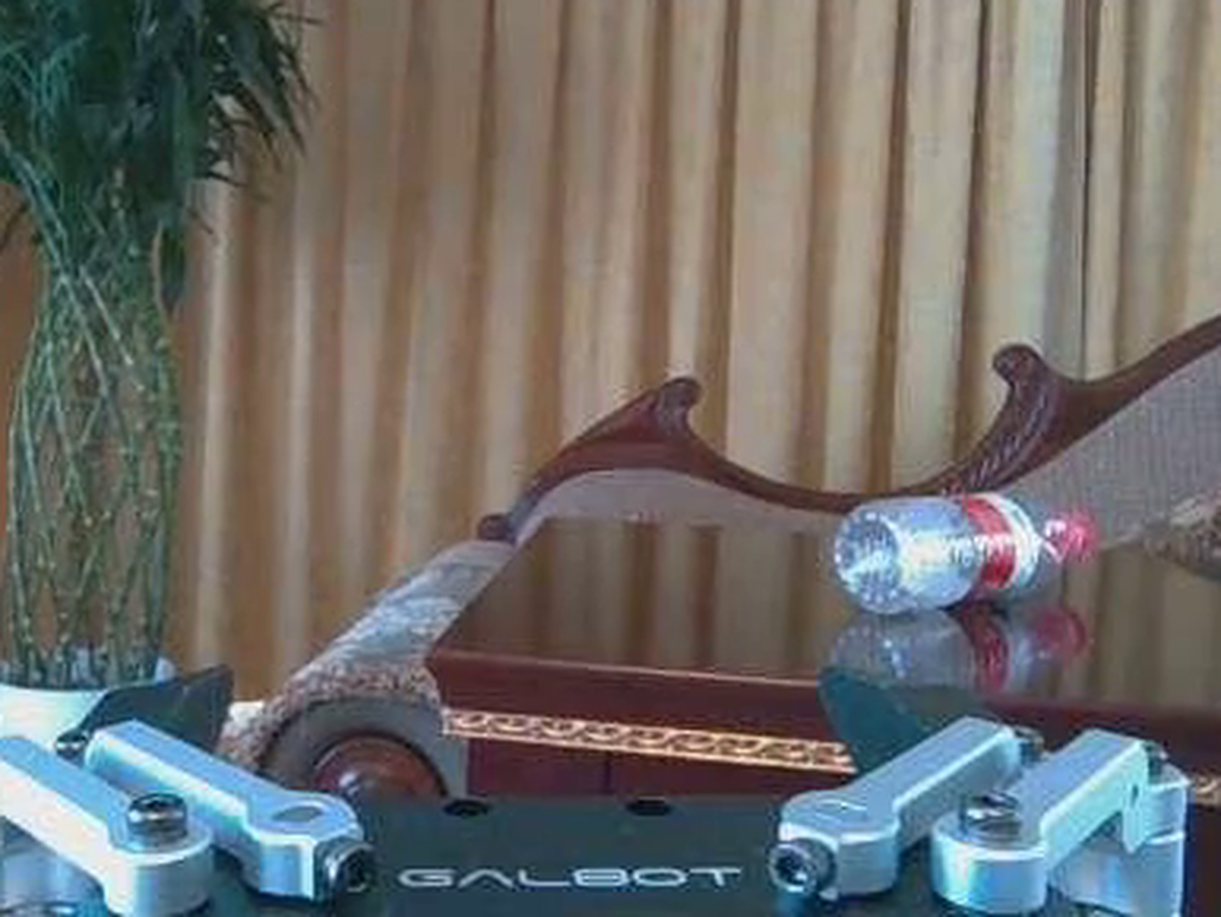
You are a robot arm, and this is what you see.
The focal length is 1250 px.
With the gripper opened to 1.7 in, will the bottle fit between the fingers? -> no
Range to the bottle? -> 27.5 in
